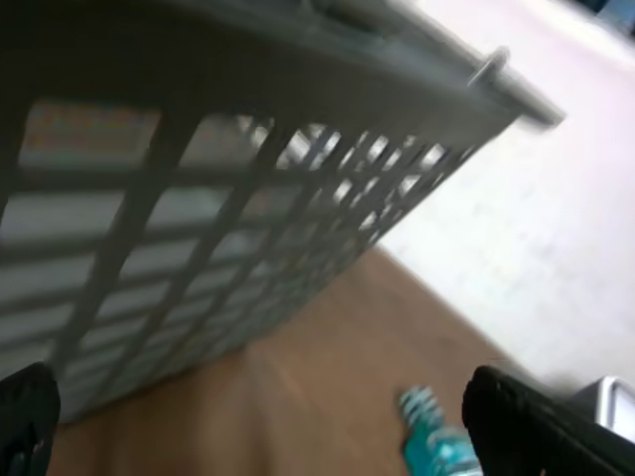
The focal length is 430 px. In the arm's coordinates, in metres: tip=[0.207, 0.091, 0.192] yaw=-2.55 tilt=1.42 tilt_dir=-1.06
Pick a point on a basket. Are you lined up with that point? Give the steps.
Basket: pixel (164, 198)
Going straight down, the gripper lands: below the image
Gap right in the image: about -0.032 m
Gap up in the image: about 0.043 m
Image right, in the arm's axes = (cos(yaw), sin(yaw)) = (cos(-2.55), sin(-2.55)) = (-0.830, -0.558)
Image up, in the arm's axes = (-sin(yaw), cos(yaw)) = (0.558, -0.830)
Move = gap right * image right + gap up * image up = -0.032 * (-0.830, -0.558) + 0.043 * (0.558, -0.830) = (0.051, -0.018) m
Target = tip + move = (0.207, 0.091) + (0.051, -0.018) = (0.258, 0.073) m
Distance to move = sqrt(0.051^2 + (-0.018)^2) = 0.054 m
Lined up (within 0.02 m)? 0.054 >= 0.02, so no
